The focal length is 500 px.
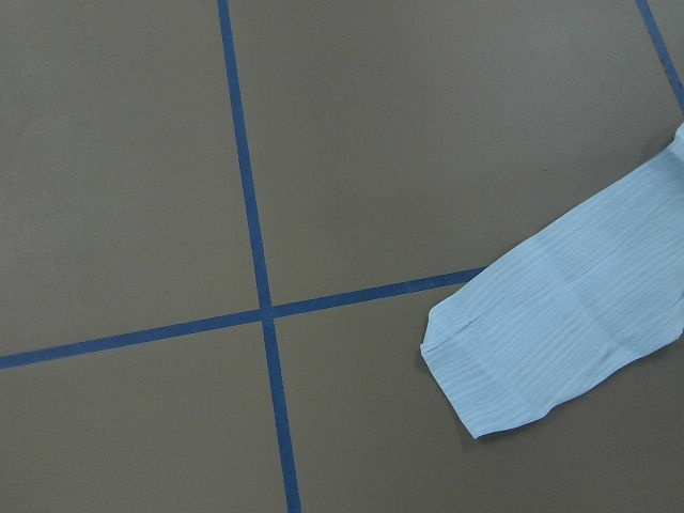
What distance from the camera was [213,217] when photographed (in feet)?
1.42

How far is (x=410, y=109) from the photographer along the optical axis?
45.5cm

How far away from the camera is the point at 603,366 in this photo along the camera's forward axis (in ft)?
1.28

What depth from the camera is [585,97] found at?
45.4cm

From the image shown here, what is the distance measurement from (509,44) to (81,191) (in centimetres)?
41.6

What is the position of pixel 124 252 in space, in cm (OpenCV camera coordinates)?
(-18.6, -0.6, 42.5)

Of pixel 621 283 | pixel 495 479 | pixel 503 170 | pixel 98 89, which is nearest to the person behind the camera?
pixel 495 479

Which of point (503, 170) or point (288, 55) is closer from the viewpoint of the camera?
point (503, 170)

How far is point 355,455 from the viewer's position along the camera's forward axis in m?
0.38

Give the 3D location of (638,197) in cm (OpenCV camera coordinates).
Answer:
(25.4, -5.3, 42.5)

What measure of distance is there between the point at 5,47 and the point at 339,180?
13.98 inches

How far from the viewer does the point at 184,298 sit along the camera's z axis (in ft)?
1.36

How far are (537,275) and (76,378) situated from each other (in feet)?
1.25

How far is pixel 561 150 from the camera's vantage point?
0.44 m

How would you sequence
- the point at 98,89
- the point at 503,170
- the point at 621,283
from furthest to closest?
the point at 98,89 > the point at 503,170 > the point at 621,283

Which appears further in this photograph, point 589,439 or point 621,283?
point 621,283

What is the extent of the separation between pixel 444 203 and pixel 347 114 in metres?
0.12

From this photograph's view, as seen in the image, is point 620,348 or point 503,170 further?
point 503,170

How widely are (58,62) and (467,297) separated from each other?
0.44 metres

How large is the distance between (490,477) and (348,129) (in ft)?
1.02

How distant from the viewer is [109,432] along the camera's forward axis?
387 millimetres

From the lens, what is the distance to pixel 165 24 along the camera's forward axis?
48.4cm

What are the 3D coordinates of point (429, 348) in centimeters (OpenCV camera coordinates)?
(6.9, 7.1, 39.5)
